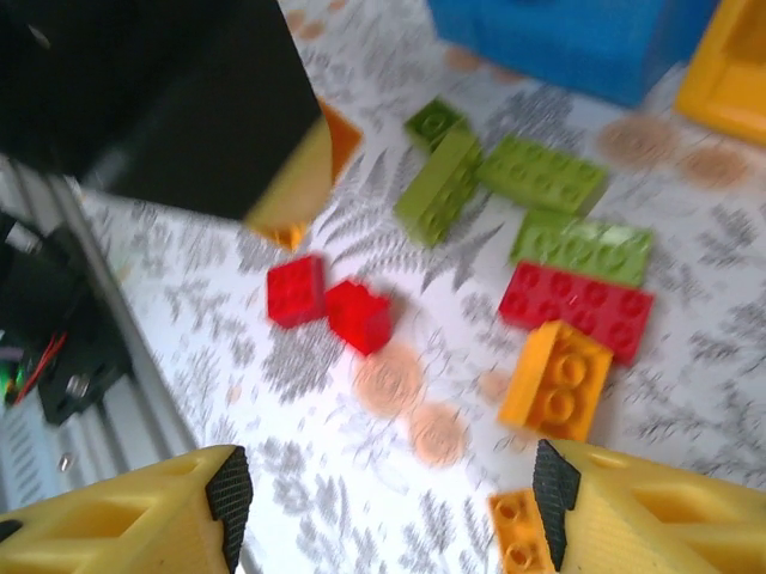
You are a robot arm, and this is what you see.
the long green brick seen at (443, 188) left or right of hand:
Right
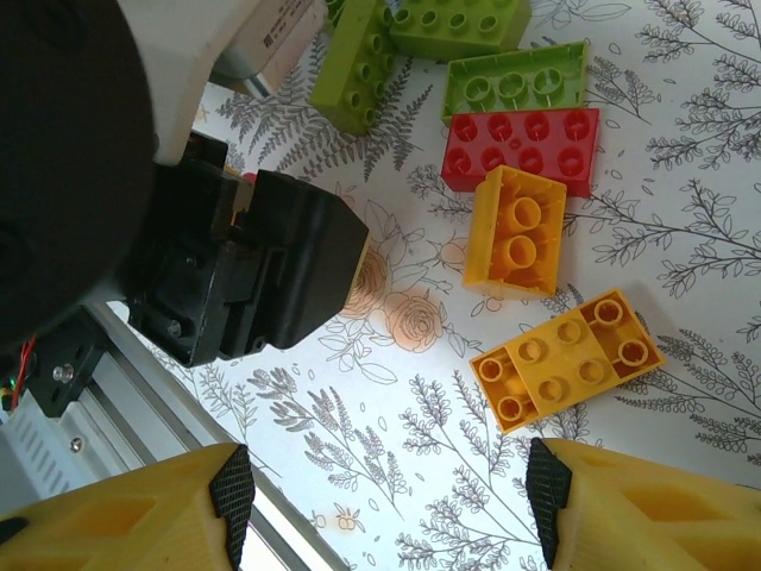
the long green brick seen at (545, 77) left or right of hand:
Right
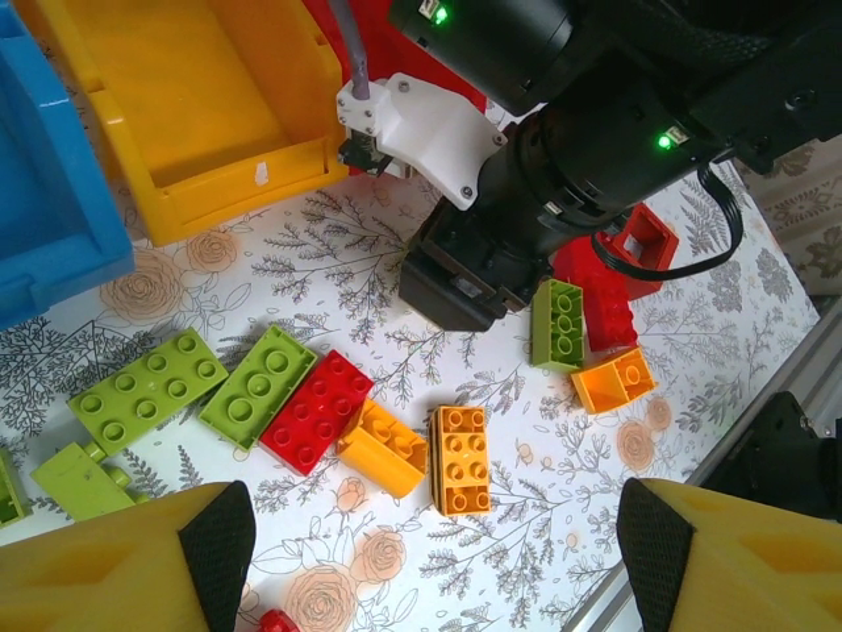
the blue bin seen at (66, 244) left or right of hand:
Left
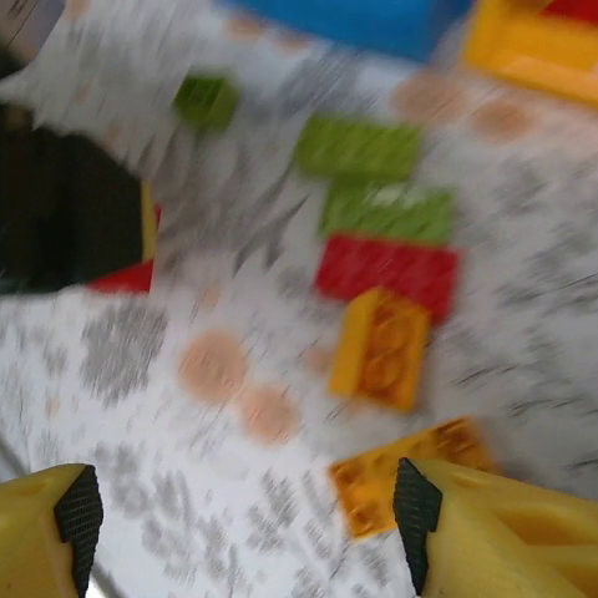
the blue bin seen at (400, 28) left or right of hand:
Right
